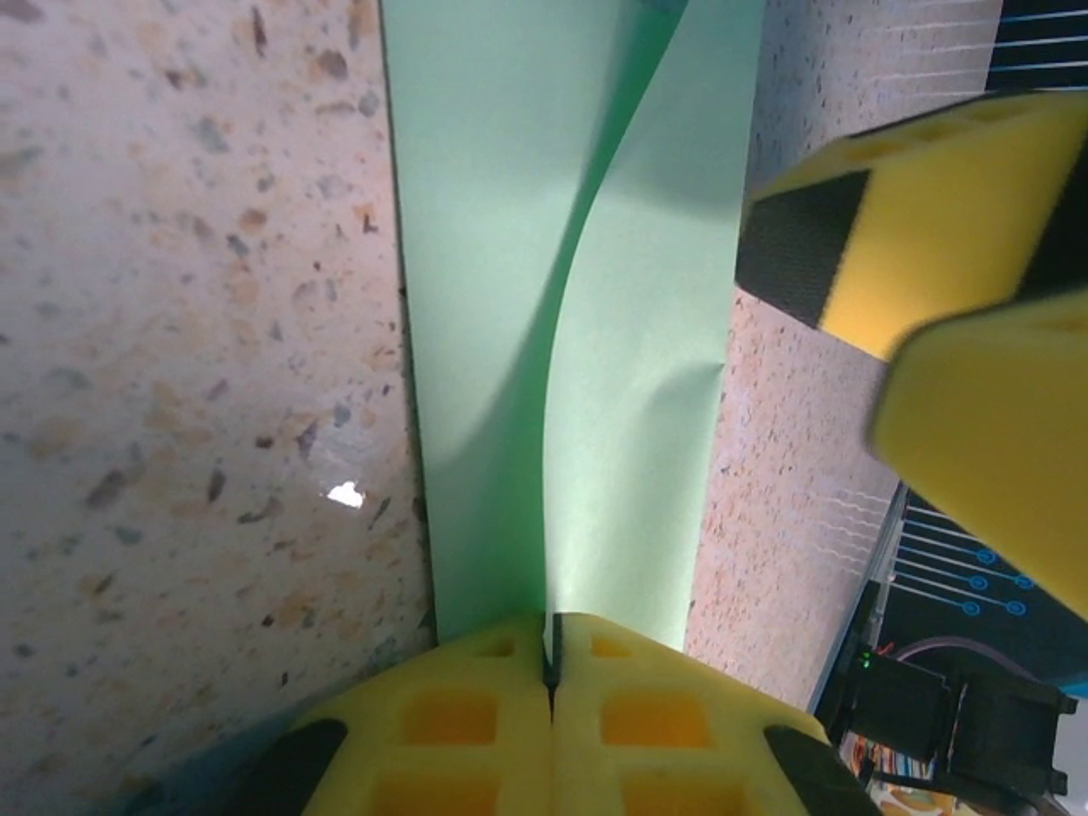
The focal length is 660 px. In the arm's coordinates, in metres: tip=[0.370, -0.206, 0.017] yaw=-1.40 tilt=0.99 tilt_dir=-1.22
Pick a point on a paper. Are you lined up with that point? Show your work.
Paper: pixel (572, 131)
Going straight down, the gripper lands at: (522, 636)
Error right in the picture ~ 0.009 m
Error up in the picture ~ 0.069 m
Picture right, in the arm's axes = (cos(yaw), sin(yaw)) = (cos(-1.40), sin(-1.40)) = (0.170, -0.985)
Picture up, in the arm's axes = (-sin(yaw), cos(yaw)) = (0.985, 0.170)
Move = error right * picture right + error up * picture up = 0.009 * (0.170, -0.985) + 0.069 * (0.985, 0.170) = (0.069, 0.003) m
Target = tip + move = (0.370, -0.206) + (0.069, 0.003) = (0.439, -0.203) m
Distance to move = sqrt(0.069**2 + 0.003**2) = 0.069 m
Lined up (within 0.02 m)? 0.069 >= 0.02, so no
